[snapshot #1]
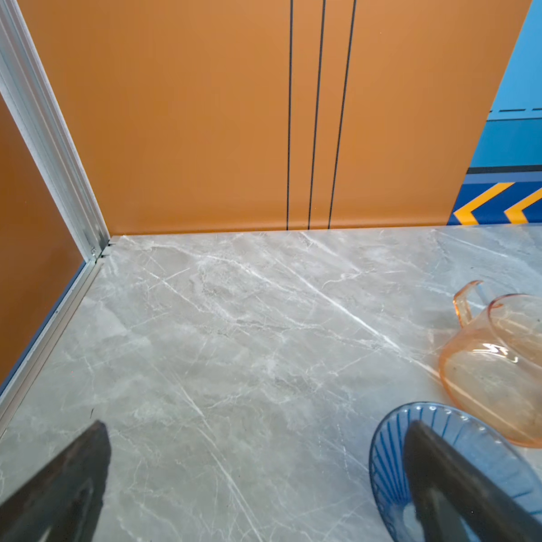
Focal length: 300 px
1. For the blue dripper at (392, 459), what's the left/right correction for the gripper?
right 0.086 metres
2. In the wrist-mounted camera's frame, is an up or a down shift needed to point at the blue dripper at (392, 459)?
down
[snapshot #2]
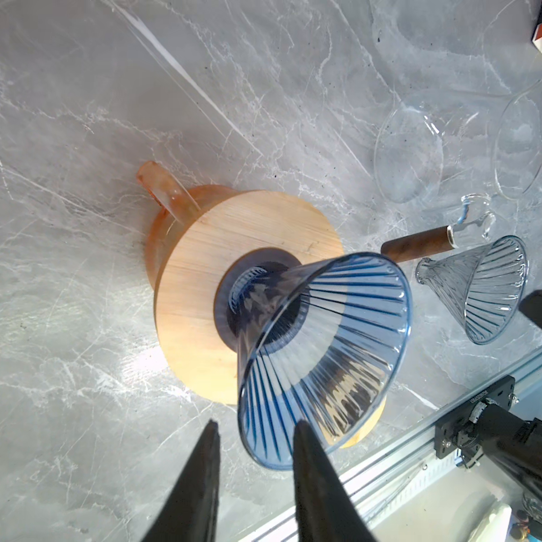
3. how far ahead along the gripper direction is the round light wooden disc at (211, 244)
approx. 0.081 metres
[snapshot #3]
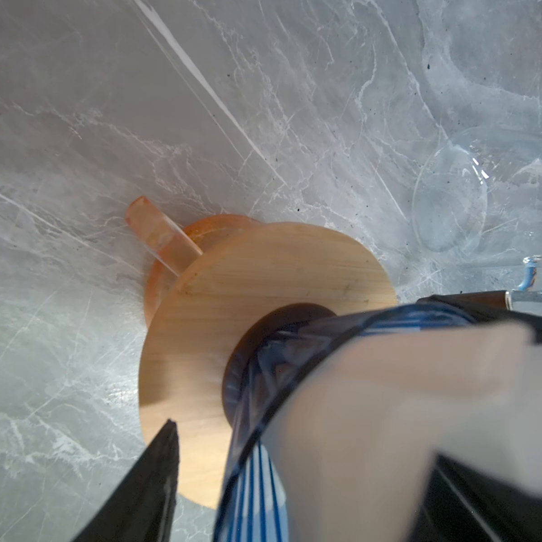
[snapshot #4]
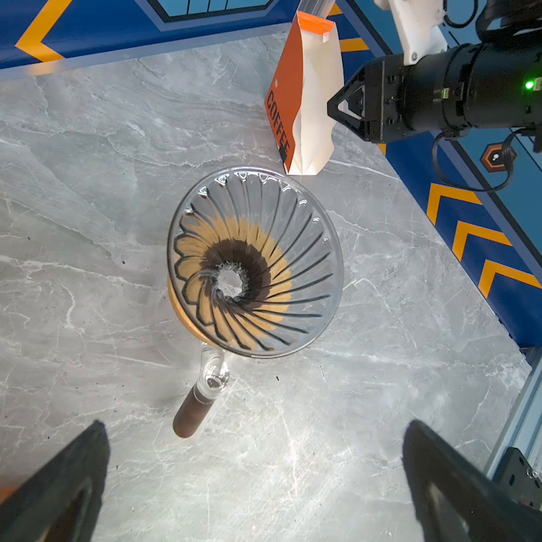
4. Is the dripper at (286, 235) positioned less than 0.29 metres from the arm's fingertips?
yes
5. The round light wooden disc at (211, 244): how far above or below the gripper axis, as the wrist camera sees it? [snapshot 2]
up 0.027 metres
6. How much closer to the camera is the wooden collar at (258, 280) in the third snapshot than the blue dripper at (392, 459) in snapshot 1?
0.080 metres
